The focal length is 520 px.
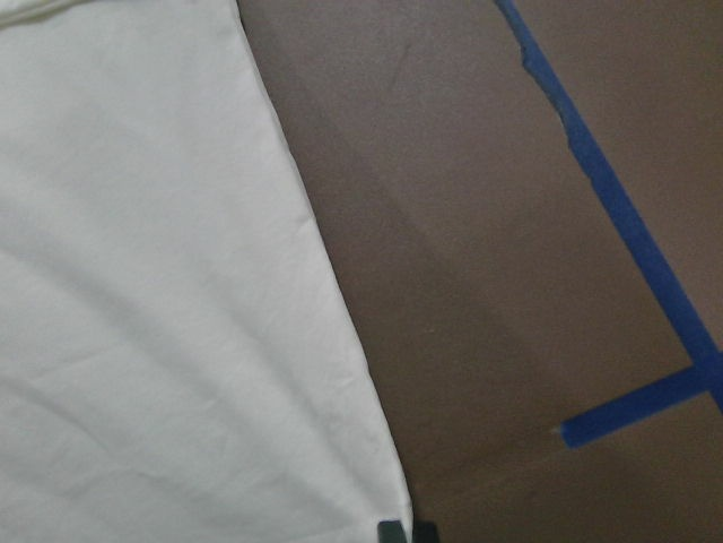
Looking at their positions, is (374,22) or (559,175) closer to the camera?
(559,175)

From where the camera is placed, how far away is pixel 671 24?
0.707 ft

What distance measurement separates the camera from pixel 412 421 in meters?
0.206

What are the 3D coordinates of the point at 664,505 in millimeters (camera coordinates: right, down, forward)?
(108, 84, 186)

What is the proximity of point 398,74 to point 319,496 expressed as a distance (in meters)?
0.180

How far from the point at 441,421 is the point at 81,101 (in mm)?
229

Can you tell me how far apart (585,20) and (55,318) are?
26.9cm

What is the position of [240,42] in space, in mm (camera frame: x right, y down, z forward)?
(-59, -108, 249)

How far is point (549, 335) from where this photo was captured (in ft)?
0.666

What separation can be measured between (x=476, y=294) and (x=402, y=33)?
0.123 metres

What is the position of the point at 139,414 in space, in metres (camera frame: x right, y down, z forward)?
(-0.095, 0.062, 0.223)

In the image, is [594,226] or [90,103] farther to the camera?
[90,103]

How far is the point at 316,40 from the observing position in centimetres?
24.4

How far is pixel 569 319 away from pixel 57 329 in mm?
222

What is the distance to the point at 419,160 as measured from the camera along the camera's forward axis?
225 millimetres

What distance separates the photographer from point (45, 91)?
0.264 m

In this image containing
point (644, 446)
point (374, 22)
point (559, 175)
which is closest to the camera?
point (644, 446)

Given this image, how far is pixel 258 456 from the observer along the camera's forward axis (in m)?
0.209

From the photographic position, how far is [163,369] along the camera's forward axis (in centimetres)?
22.6

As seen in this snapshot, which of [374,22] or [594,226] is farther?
[374,22]

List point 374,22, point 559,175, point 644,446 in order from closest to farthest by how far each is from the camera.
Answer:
point 644,446
point 559,175
point 374,22

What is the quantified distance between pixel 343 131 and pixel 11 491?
21.5 cm

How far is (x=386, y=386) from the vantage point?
0.210 m
